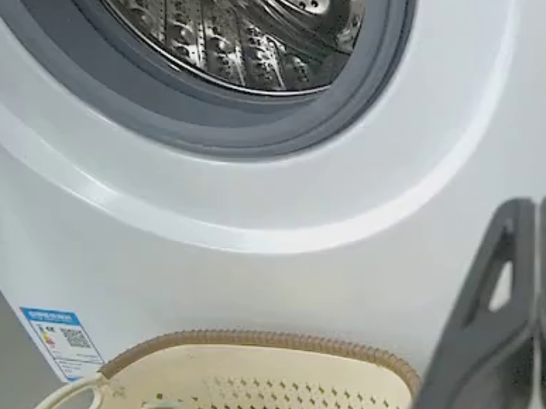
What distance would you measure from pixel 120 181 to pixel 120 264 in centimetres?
8.2

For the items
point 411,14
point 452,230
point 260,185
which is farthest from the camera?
point 260,185

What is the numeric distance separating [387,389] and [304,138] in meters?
0.220

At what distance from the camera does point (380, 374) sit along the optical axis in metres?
0.583

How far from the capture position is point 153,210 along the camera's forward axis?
0.649 meters

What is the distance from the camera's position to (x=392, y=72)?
1.552ft

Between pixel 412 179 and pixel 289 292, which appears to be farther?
pixel 289 292

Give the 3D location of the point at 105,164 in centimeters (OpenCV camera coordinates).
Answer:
(-13.1, -3.5, 64.7)

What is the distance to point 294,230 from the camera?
59.0 cm

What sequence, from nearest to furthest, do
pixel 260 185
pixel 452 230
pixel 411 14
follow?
pixel 411 14, pixel 452 230, pixel 260 185

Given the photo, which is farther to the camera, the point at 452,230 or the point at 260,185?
the point at 260,185

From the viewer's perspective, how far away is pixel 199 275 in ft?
2.132

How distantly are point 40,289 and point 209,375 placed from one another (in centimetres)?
19.4

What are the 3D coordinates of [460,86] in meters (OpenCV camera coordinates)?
(0.118, -0.079, 0.447)

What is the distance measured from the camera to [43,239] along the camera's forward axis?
714 millimetres

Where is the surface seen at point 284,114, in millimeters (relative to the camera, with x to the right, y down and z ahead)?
(8, -69, 551)

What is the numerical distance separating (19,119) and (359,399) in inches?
14.32

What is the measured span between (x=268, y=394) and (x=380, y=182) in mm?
248

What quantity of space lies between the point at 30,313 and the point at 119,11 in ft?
1.071

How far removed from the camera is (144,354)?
2.213 feet

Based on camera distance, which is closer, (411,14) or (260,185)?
(411,14)

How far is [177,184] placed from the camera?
0.624 m

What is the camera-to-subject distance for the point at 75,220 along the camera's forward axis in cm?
67.8
